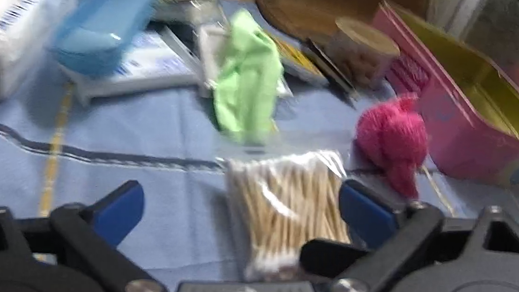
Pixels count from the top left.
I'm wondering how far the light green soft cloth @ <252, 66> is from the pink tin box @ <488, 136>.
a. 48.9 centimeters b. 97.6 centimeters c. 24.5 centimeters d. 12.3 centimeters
c.
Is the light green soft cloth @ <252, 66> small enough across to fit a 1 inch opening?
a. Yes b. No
b.
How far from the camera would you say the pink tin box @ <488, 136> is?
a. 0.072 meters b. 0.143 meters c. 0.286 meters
c.
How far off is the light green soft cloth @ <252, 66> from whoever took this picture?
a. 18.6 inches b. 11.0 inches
b.
